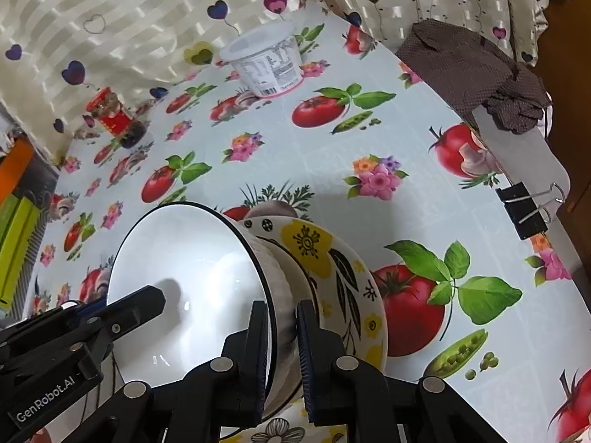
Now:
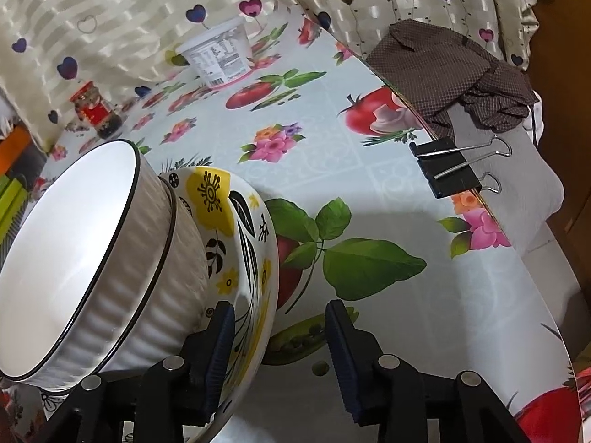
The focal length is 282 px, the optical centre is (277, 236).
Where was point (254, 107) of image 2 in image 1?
[333, 129]
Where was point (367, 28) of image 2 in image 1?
[391, 27]
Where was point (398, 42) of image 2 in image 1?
[422, 42]
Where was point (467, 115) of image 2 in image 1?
[489, 116]
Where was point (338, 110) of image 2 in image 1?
[427, 145]
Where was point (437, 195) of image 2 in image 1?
[521, 237]
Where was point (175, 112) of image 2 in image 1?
[222, 123]
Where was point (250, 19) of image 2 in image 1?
[276, 17]
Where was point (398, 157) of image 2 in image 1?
[490, 202]
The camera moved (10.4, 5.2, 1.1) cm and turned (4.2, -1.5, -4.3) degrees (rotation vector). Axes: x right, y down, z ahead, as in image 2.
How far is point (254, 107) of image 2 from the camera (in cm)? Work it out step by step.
Match in image 1: (333, 129)
Lens distortion: too large to triangulate
Estimated depth ≈ 29.1 cm
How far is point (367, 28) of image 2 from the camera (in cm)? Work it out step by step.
Match in image 1: (391, 27)
Lens distortion: too large to triangulate
Estimated depth ≈ 49.9 cm
